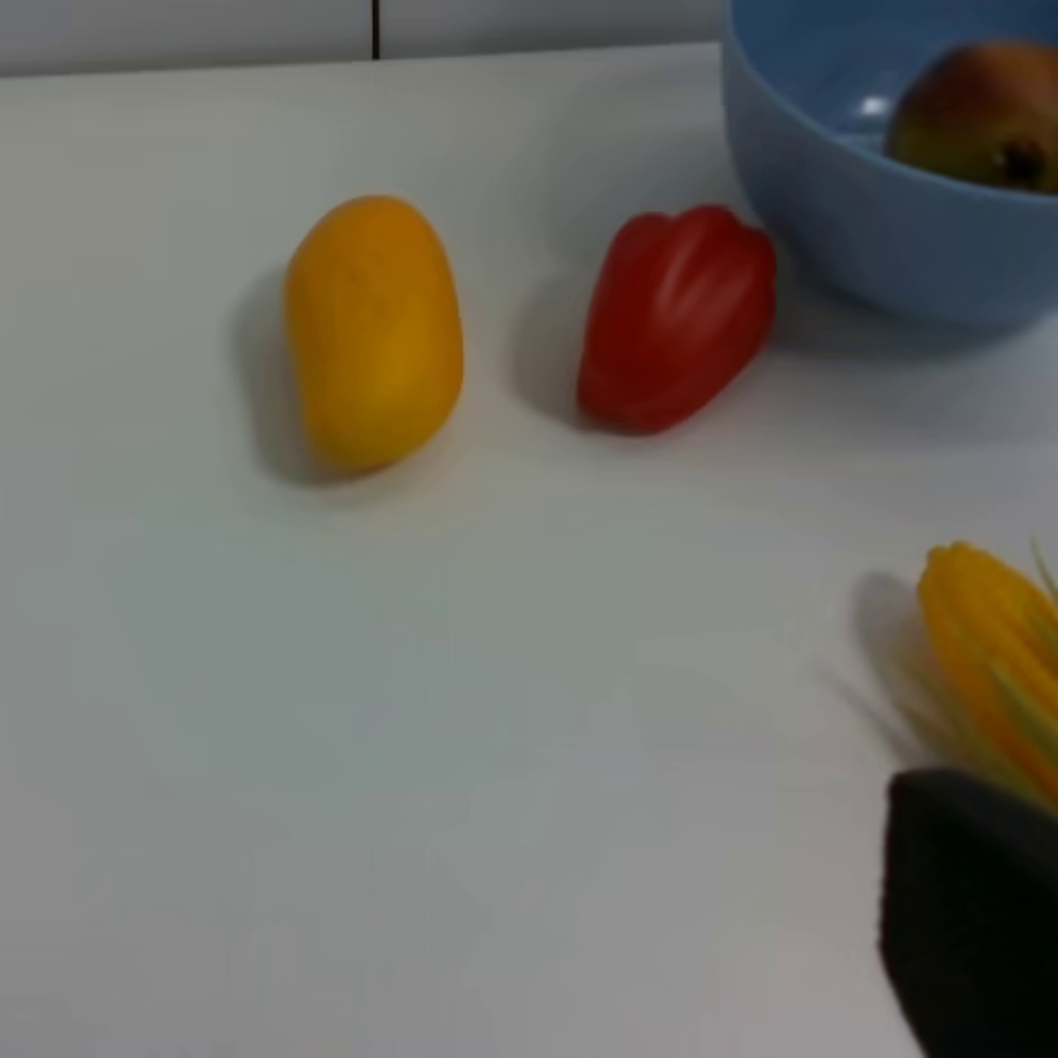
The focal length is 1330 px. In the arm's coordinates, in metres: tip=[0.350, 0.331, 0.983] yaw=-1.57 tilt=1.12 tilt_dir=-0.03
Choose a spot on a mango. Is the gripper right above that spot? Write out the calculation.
Mango: pixel (375, 331)
Going straight down, the gripper lands: below the picture
Offset right in the picture ≈ 0.010 m
Offset up in the picture ≈ 0.247 m
Picture right, in the arm's axes = (cos(yaw), sin(yaw)) = (cos(-1.57), sin(-1.57)) = (0.001, -1.000)
Picture up, in the arm's axes = (-sin(yaw), cos(yaw)) = (1.000, 0.001)
Move = offset right × picture right + offset up × picture up = 0.010 × (0.001, -1.000) + 0.247 × (1.000, 0.001) = (0.247, -0.010) m
Goal = tip + move = (0.350, 0.331) + (0.247, -0.010) = (0.597, 0.321) m
Length of the move = √(0.247² + (-0.010)²) = 0.247 m
Lined up (within 0.02 m)? 0.247 ≥ 0.02, so no
